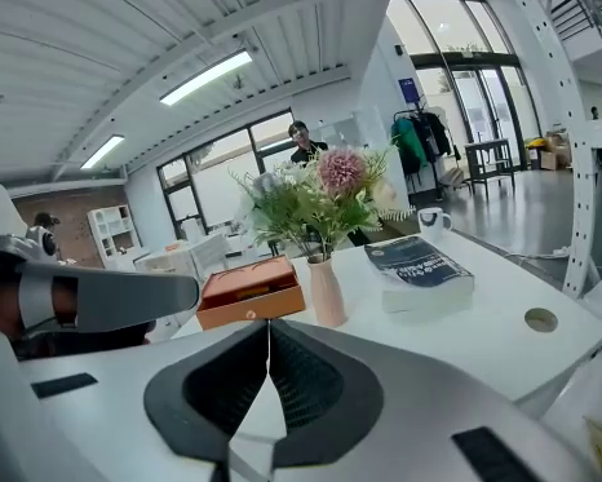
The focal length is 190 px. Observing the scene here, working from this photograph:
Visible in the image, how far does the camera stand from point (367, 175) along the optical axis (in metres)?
0.226

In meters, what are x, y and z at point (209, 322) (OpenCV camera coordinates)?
(-0.189, 0.179, 0.376)

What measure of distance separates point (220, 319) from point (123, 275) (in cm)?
35.4

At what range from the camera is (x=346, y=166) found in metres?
0.218

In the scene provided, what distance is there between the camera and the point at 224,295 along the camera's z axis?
44.5 cm

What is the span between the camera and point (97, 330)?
54mm

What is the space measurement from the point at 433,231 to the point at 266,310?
1.686ft

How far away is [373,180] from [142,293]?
24.9cm

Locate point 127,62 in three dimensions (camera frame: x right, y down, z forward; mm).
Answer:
(-1738, -1861, 1033)

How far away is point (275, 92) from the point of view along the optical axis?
2.811 meters

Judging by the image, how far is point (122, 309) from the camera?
66mm

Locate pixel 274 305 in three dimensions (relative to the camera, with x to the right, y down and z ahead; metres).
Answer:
(-0.052, 0.134, 0.392)

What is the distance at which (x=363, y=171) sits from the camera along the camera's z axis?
0.223m

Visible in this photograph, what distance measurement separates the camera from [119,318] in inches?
2.54

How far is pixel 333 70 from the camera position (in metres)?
2.644
